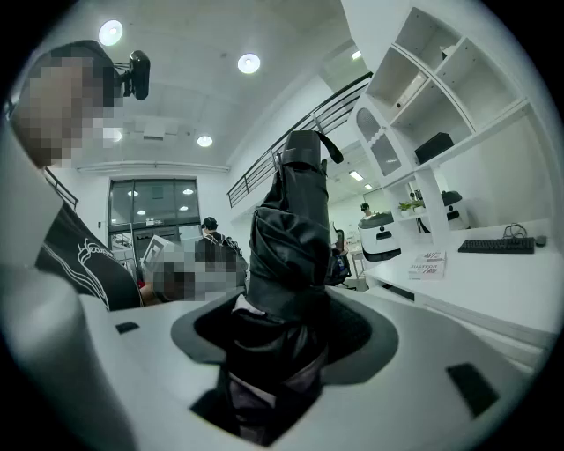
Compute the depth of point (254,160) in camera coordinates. 406 cm.
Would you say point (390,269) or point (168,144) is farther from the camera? Point (168,144).
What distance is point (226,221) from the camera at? 508 cm.
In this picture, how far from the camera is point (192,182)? 469 cm.
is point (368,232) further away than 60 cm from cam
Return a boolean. True
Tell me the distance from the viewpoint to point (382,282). 72 cm.
